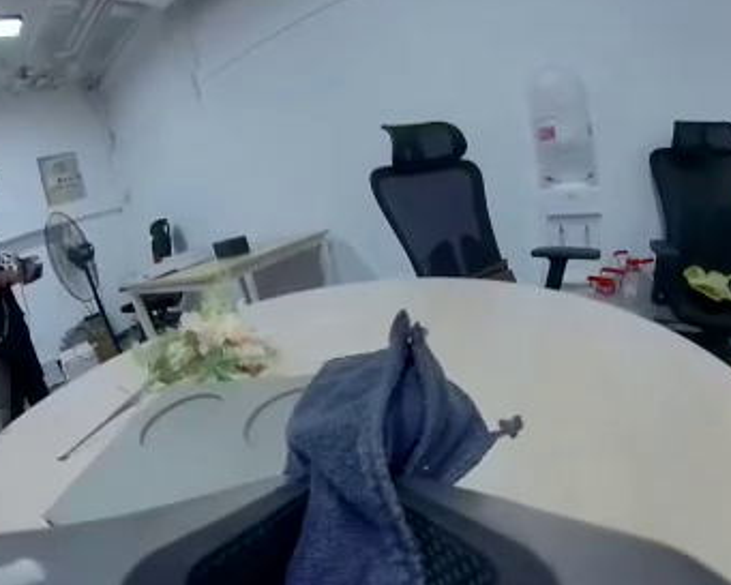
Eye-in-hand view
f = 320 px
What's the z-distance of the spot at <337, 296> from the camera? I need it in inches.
26.5 in.

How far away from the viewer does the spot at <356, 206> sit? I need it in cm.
Its depth is about 207.1 cm.

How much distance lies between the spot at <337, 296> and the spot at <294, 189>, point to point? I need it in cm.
I get 179.8 cm.

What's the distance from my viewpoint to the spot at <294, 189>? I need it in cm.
Around 224.3 cm.

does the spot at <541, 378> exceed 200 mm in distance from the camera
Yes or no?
Yes.

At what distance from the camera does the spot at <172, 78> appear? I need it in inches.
About 93.8 in.

